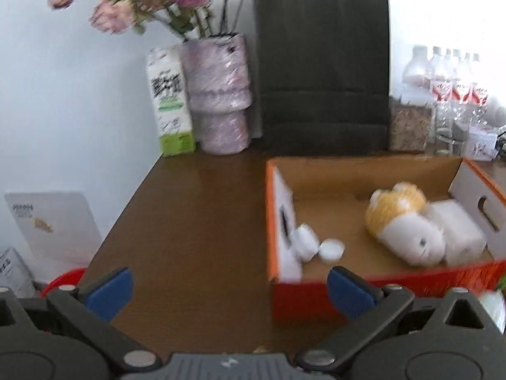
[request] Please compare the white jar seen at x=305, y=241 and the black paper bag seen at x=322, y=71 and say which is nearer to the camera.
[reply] white jar
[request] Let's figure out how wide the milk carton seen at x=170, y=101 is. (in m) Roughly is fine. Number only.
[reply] 0.07
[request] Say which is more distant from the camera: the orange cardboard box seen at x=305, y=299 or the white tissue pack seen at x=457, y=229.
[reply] white tissue pack
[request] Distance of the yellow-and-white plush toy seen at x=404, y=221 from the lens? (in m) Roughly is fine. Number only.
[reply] 0.32
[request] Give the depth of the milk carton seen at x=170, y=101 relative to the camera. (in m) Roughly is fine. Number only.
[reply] 0.60
